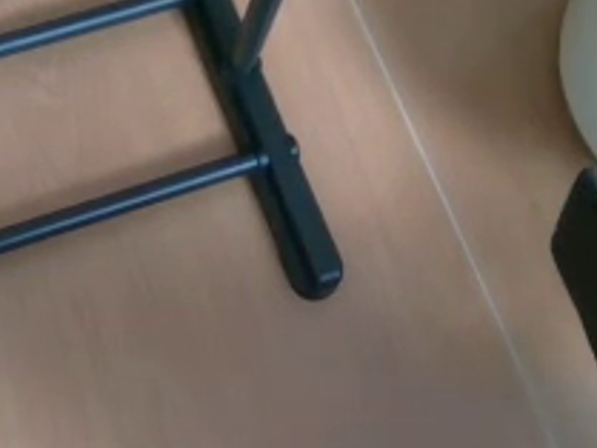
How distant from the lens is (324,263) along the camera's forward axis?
773 millimetres

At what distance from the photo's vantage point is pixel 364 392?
2.547ft

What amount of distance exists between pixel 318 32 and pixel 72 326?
0.350m

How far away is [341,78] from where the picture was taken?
0.859 meters

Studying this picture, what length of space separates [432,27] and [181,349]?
0.385 metres

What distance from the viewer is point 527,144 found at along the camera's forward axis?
88.0 cm

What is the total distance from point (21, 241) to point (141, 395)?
157 millimetres

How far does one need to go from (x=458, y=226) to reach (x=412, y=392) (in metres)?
0.152

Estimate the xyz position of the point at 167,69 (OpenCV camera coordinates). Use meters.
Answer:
(-0.118, -0.137, 0.822)

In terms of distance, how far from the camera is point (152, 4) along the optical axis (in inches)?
32.13

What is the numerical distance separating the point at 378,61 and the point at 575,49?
17.0cm

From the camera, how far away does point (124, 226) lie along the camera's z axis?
771mm

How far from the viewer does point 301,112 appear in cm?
84.0

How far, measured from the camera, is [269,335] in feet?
2.534

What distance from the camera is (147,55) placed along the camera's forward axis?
2.697 feet

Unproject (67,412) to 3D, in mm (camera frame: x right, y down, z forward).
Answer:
(-182, 148, 715)

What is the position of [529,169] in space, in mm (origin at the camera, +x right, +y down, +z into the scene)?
(201, -48, 873)

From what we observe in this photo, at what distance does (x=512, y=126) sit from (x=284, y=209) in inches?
9.40
